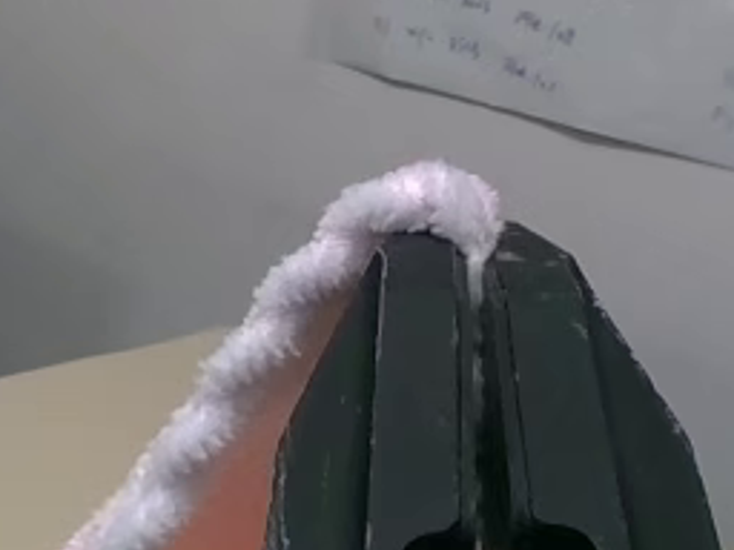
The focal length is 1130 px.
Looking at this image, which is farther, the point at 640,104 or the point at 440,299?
the point at 640,104

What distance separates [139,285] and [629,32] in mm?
730

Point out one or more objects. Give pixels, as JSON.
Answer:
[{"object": "towel", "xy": [219, 413]}]

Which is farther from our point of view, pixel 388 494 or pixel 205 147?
pixel 205 147

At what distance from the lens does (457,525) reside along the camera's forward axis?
3.25 inches

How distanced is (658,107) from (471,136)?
21.3cm

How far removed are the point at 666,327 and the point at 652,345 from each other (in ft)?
0.08

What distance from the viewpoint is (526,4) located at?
124.6 centimetres

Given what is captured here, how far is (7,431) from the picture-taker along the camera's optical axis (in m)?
0.79

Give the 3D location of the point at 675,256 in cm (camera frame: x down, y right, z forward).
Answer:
(-2.1, 32.8, 121.0)

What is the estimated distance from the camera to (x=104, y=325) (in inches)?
61.83

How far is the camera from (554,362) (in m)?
0.10

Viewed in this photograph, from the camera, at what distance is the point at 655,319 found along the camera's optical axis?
1.23 metres

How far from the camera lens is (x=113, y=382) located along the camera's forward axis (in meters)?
0.92

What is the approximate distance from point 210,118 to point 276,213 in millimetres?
155

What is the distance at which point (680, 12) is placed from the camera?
3.869 feet

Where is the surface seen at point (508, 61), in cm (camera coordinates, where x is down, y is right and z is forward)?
(-24.1, 16.1, 126.1)

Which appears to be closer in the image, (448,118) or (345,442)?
(345,442)
